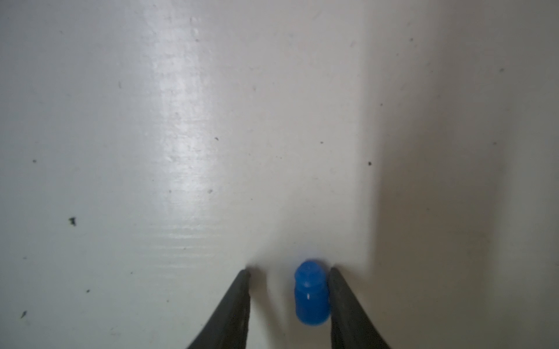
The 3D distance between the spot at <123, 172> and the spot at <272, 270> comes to 0.082 metres.
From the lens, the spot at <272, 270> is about 0.101 metres away.
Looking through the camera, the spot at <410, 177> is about 0.091 metres away.
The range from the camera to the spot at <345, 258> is 0.100 metres.
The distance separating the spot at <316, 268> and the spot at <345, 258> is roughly 0.018 metres.
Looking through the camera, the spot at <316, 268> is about 0.093 metres away.
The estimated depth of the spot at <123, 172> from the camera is 0.087 metres.
